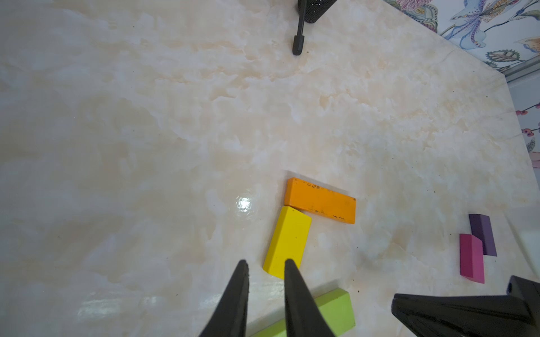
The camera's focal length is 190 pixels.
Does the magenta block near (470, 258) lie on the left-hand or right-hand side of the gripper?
right

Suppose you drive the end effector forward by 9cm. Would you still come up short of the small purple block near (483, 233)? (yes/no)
Yes

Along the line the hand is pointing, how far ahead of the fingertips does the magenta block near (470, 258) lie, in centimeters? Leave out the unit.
13

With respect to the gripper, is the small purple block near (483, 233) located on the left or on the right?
right

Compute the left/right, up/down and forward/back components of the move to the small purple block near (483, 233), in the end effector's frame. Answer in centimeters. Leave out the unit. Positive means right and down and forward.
35, 14, 16

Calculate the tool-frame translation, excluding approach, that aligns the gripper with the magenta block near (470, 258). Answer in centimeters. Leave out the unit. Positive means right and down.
30, 16

